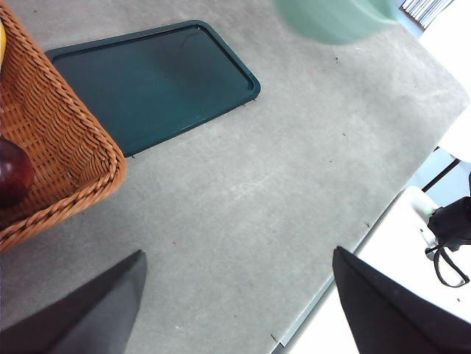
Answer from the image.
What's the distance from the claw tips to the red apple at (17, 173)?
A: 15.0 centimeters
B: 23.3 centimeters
B: 23.3 centimeters
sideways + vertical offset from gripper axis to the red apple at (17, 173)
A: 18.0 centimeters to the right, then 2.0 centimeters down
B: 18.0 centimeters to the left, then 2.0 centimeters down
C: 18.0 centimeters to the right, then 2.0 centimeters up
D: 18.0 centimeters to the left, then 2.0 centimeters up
B: 18.0 centimeters to the left, then 2.0 centimeters down
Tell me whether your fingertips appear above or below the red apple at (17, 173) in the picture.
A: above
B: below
B: below
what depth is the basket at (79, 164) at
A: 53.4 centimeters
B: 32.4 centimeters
B: 32.4 centimeters
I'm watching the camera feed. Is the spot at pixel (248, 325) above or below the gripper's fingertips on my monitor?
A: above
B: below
B: below
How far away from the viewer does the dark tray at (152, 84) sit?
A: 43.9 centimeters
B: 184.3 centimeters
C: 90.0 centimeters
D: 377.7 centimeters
A: 43.9 centimeters
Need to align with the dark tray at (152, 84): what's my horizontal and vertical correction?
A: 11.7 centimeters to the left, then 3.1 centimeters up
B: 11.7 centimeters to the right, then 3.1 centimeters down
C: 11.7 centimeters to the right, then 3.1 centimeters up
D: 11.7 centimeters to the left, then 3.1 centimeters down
A: 11.7 centimeters to the left, then 3.1 centimeters up
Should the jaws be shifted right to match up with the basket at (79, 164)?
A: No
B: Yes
A: No
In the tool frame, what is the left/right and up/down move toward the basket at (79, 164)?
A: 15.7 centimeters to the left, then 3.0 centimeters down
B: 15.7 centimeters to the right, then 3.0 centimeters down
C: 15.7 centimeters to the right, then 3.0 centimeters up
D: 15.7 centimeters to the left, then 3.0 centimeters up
A: 15.7 centimeters to the left, then 3.0 centimeters down
